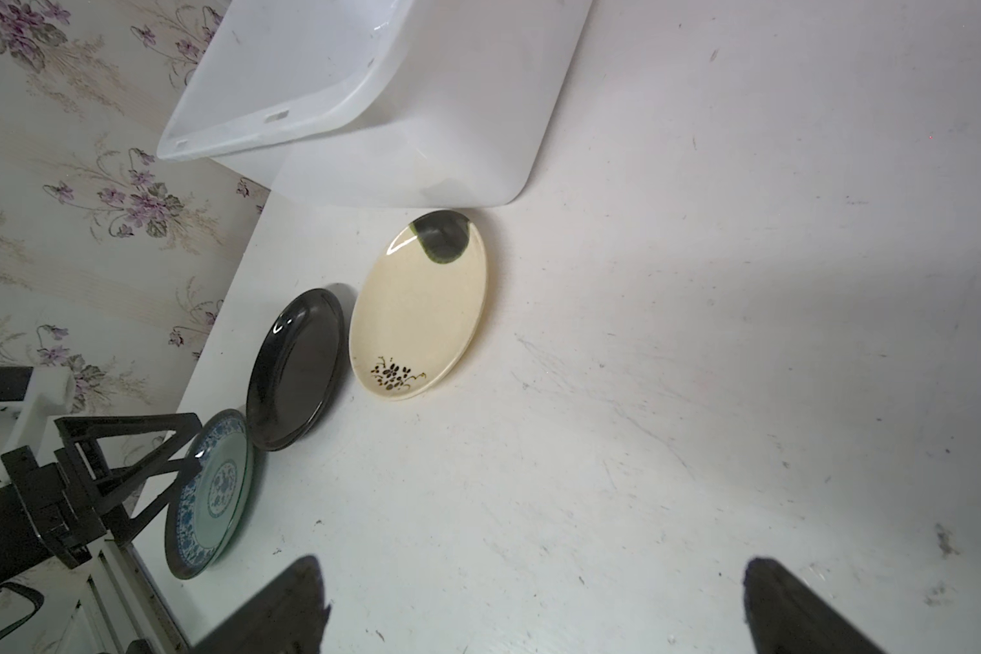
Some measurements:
<question>which one's closer to the fingertips, the black plate seen at (300,360) or the white plastic bin seen at (373,88)?</question>
<answer>the white plastic bin</answer>
<question>From the black plate seen at (300,360) to the small cream plate seen at (425,288): what is the 3D move in camera-relative left/right, up/down and forward/back? [centimetres]</question>
<answer>14.3 cm to the right, 6.1 cm up and 7.0 cm back</answer>
